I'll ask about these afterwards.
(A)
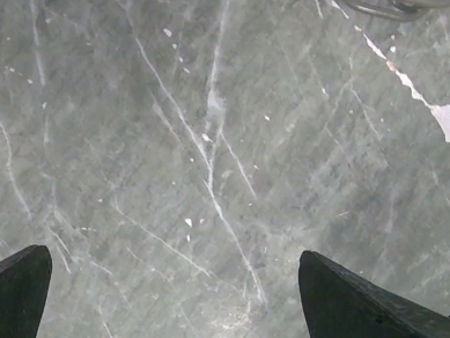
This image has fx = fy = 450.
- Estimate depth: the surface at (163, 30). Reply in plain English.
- In camera coordinates, the surface at (163, 30) has a depth of 34.1 cm.
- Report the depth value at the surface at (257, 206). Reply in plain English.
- In camera coordinates, the surface at (257, 206) has a depth of 36.1 cm.
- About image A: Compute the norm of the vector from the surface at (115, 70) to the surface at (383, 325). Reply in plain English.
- As the crow flies, the surface at (115, 70) to the surface at (383, 325) is 28.8 cm.
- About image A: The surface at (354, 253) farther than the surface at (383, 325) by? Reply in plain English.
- The depth gap between the surface at (383, 325) and the farther surface at (354, 253) is 27.2 cm.
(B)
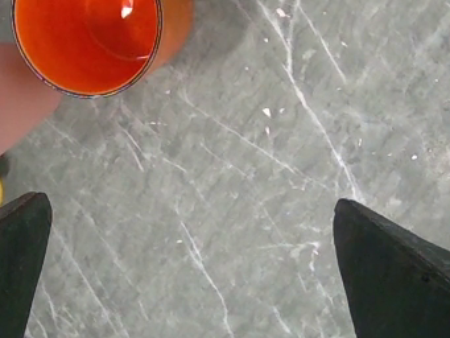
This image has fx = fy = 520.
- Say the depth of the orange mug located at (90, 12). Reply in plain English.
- In camera coordinates, the orange mug located at (90, 12) has a depth of 34.4 cm.
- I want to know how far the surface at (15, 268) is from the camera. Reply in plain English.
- The camera is separated from the surface at (15, 268) by 11.1 cm.
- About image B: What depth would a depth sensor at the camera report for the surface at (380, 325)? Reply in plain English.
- Seen from the camera, the surface at (380, 325) lies at a depth of 12.2 cm.
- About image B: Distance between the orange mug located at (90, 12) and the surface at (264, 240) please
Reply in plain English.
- The orange mug located at (90, 12) and the surface at (264, 240) are 20.8 cm apart.
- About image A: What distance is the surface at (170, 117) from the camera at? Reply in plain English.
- The distance between the lens and the surface at (170, 117) is 34.8 cm.
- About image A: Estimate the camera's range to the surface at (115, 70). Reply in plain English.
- The estimated depth of the surface at (115, 70) from the camera is 34.0 cm.
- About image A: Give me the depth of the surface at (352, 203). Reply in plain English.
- The z-distance from the camera to the surface at (352, 203) is 36.8 cm.
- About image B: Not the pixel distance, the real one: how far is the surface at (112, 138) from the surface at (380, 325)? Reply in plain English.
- The surface at (380, 325) lies at a distance from the surface at (112, 138) of about 29.8 cm.
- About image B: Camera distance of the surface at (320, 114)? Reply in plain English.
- The surface at (320, 114) is at a depth of 35.2 cm.
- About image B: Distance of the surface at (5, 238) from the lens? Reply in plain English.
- Seen from the camera, the surface at (5, 238) lies at a depth of 10.4 cm.
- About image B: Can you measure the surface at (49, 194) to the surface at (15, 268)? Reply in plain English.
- From the surface at (49, 194) to the surface at (15, 268) it is 32.0 cm.
